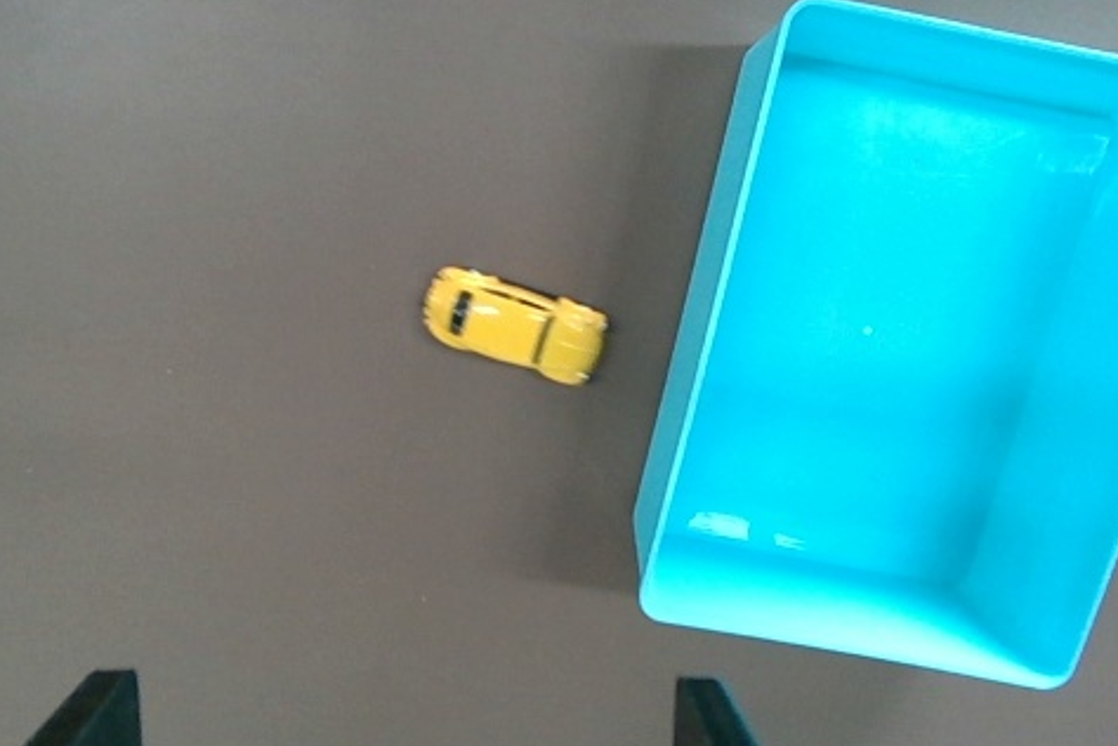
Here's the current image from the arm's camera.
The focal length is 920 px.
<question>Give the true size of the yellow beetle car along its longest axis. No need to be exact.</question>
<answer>107 mm</answer>
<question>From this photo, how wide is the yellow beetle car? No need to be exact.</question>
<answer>43 mm</answer>
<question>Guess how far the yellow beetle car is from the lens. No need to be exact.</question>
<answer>527 mm</answer>
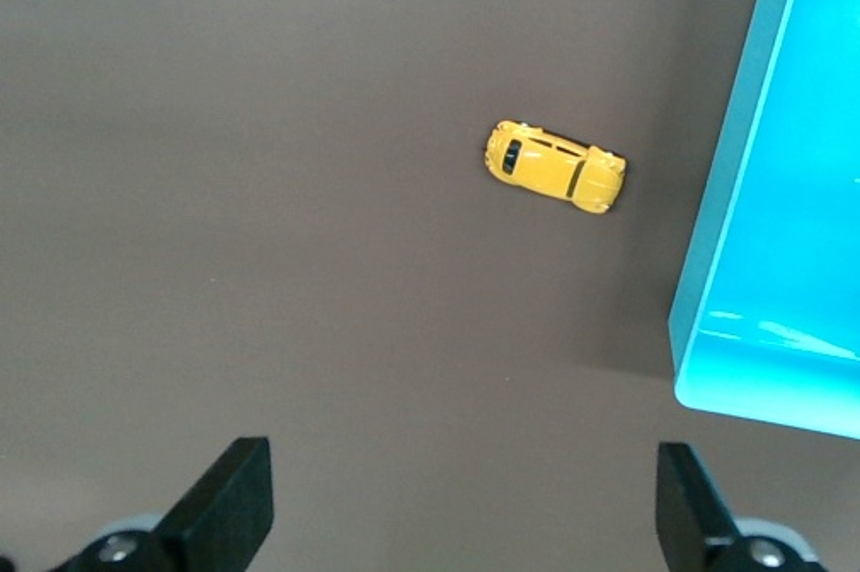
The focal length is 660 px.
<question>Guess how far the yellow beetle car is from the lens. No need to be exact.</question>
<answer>486 mm</answer>
